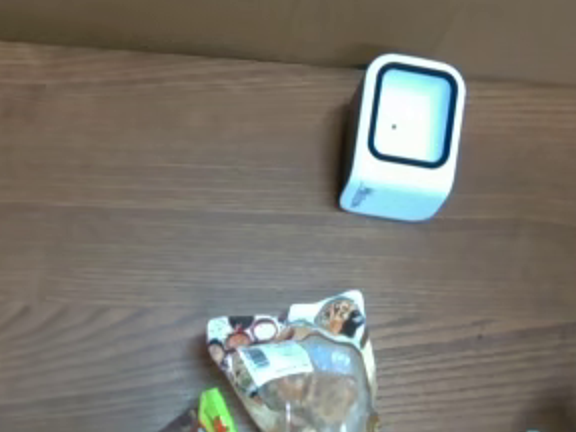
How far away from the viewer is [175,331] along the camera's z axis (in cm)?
52.9

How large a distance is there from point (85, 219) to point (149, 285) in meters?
0.08

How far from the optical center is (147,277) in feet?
1.78

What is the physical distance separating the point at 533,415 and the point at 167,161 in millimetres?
392

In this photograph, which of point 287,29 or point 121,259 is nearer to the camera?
point 121,259

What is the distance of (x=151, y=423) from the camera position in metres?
0.50

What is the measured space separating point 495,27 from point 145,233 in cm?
37.7

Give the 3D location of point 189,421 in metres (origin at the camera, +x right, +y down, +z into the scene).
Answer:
(-0.074, 0.152, 0.469)

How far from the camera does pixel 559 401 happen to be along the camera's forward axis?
57.7 centimetres

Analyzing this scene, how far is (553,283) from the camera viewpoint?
62.3 cm

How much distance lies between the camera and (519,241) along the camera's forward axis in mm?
633

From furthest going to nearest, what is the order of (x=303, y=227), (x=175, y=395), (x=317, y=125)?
1. (x=317, y=125)
2. (x=303, y=227)
3. (x=175, y=395)

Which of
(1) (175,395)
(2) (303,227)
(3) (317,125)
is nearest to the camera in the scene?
(1) (175,395)

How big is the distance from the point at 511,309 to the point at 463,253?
0.07 metres

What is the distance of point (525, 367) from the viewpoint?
58.3 cm

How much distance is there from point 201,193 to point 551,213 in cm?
34.1

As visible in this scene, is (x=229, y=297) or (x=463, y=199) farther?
(x=463, y=199)

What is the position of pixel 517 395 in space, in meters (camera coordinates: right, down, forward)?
(0.199, 0.157, 0.571)

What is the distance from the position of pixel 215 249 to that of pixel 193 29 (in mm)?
212

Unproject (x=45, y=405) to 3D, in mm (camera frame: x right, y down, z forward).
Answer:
(-190, 147, 484)

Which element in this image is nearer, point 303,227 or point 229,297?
point 229,297

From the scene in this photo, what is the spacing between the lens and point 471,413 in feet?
1.82

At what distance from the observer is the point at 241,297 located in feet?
1.81
